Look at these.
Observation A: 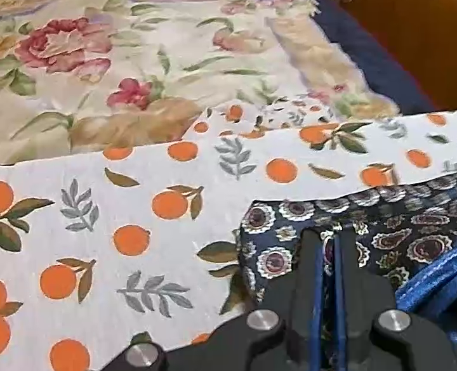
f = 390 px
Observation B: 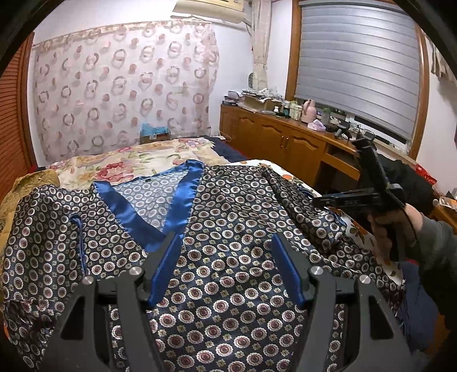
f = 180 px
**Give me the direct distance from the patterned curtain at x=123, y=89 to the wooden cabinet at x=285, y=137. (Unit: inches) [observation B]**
About 67.7 inches

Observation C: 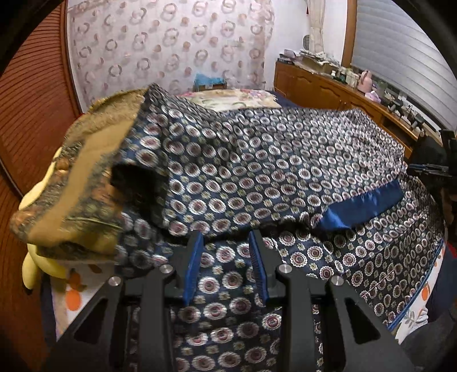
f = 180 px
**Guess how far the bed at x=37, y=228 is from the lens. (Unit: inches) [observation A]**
About 8.3 inches

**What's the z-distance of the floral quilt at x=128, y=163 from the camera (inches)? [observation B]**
About 39.3 inches

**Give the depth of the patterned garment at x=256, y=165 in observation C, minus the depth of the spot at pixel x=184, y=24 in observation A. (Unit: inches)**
-29.5 inches

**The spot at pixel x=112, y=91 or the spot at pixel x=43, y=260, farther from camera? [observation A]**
The spot at pixel x=112, y=91

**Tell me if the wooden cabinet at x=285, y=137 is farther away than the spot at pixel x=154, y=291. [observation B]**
Yep

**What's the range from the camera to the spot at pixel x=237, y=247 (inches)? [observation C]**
About 5.8 inches

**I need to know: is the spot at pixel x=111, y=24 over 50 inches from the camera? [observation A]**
Nope

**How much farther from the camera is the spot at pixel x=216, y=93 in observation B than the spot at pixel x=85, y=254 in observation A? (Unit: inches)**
70.3 inches

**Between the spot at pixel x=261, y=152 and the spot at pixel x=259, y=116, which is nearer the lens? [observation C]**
The spot at pixel x=261, y=152

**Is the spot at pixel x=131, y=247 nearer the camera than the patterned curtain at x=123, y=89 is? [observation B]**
Yep

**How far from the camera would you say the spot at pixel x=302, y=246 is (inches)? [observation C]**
About 5.7 inches

